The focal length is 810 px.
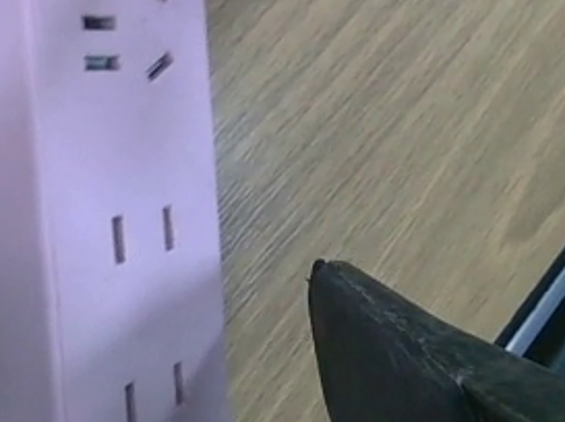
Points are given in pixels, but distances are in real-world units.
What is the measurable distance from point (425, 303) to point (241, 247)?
56 millimetres

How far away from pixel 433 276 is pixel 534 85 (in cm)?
6.0

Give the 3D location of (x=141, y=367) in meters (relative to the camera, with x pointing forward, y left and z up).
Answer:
(0.135, 0.024, -0.026)

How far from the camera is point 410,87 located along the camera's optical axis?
0.675ft

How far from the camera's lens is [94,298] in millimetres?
126

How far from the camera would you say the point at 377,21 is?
0.653 ft

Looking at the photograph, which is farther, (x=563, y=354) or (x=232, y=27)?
(x=563, y=354)

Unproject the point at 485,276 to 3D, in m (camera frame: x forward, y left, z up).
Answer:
(0.223, -0.051, -0.017)

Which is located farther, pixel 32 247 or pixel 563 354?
pixel 563 354

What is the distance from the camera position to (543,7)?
0.229 m

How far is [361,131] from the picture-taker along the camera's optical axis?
198 mm

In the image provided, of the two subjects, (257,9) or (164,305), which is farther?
(257,9)

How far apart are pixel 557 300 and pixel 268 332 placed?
0.095m

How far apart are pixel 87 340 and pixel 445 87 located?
0.123 m

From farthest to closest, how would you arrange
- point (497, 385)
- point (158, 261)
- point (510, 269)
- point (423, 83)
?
point (510, 269), point (423, 83), point (158, 261), point (497, 385)

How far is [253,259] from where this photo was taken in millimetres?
184

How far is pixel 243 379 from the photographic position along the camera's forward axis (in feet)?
0.605

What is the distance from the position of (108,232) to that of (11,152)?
0.067 feet

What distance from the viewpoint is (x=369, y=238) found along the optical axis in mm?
201

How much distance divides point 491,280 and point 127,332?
122 millimetres

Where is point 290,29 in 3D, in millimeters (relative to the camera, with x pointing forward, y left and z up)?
(186, -1, 41)

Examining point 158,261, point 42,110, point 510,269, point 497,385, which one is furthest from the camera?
point 510,269

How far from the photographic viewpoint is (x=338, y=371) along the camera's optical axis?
0.454ft
